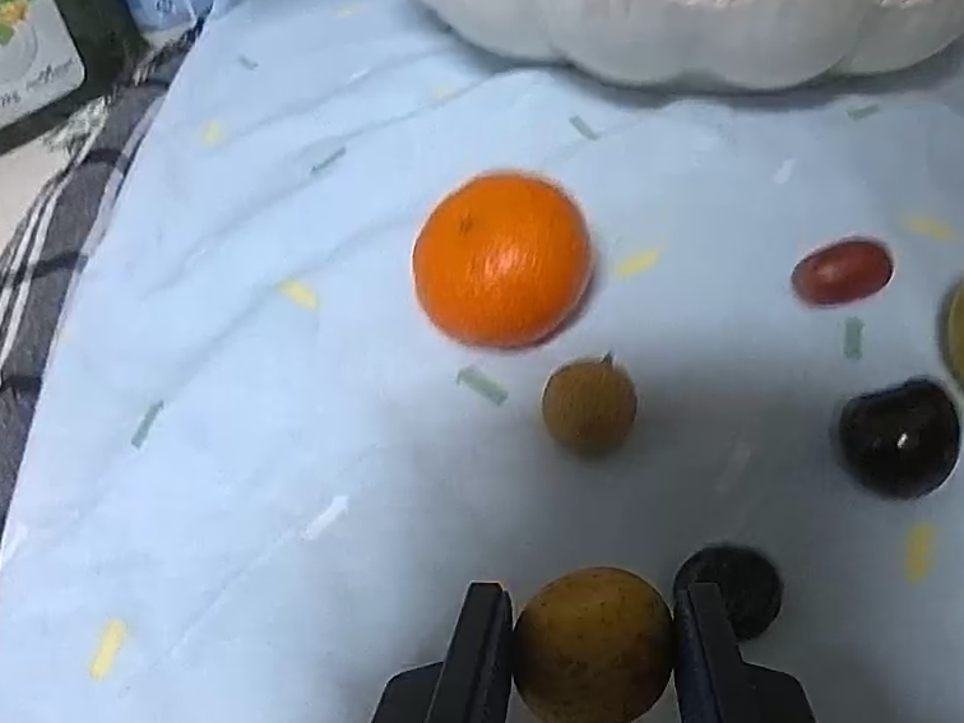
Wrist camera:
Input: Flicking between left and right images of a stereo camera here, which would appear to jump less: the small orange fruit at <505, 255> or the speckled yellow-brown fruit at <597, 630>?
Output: the small orange fruit
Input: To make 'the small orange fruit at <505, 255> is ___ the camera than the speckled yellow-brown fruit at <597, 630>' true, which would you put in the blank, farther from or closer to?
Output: farther from
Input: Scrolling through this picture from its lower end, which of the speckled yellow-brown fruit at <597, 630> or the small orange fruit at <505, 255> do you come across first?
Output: the speckled yellow-brown fruit
